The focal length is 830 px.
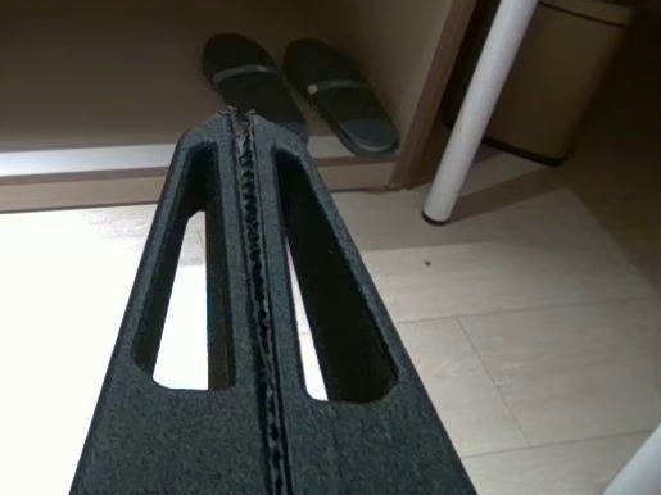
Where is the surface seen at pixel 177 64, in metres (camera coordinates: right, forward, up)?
(-0.246, 1.320, 0.294)

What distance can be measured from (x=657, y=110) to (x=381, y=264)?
71.7 cm

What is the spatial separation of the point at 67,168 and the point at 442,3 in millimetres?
554

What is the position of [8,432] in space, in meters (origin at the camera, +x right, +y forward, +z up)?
(-0.356, 0.894, -0.208)

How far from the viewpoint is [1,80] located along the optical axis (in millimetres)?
1205

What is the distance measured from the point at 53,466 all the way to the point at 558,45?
3.131 ft

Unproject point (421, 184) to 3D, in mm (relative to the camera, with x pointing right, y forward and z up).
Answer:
(134, 1358, 99)

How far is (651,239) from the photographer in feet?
4.51

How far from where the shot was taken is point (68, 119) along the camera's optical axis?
1182 millimetres

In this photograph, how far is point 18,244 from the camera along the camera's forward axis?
1.06m

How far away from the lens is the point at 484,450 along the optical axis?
3.397 ft

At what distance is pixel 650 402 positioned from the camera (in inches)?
45.11

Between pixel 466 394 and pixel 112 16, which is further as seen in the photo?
pixel 112 16

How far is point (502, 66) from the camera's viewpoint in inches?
44.33

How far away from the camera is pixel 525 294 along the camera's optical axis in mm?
1236

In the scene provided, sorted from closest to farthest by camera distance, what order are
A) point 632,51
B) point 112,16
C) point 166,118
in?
point 166,118, point 112,16, point 632,51

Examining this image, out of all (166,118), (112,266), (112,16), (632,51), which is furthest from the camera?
(632,51)

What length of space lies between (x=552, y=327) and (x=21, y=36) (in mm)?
905

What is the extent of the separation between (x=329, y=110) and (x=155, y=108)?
267 mm

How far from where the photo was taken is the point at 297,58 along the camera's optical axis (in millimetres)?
1379

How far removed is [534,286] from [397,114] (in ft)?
1.03

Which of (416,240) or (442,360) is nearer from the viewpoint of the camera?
(442,360)

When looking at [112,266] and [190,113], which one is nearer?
[112,266]
